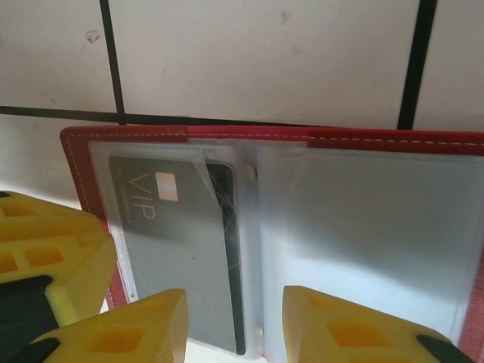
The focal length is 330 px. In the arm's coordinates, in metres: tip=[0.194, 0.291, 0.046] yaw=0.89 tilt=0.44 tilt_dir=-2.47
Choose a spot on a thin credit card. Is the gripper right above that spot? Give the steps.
Thin credit card: pixel (179, 222)
Going straight down, the gripper lands at: (266, 254)
Offset right in the image ≈ -0.033 m
Offset up in the image ≈ 0.008 m
Image right, in the arm's axes = (cos(yaw), sin(yaw)) = (cos(0.89), sin(0.89)) = (0.629, 0.777)
Image up, in the arm's axes = (-sin(yaw), cos(yaw)) = (-0.777, 0.629)
Move = offset right × image right + offset up × image up = -0.033 × (0.629, 0.777) + 0.008 × (-0.777, 0.629) = (-0.027, -0.021) m
Goal = tip + move = (0.194, 0.291) + (-0.027, -0.021) = (0.167, 0.270) m
Length of the move = √((-0.027)² + (-0.021)²) = 0.034 m
Lined up (within 0.02 m)? 0.034 ≥ 0.02, so no
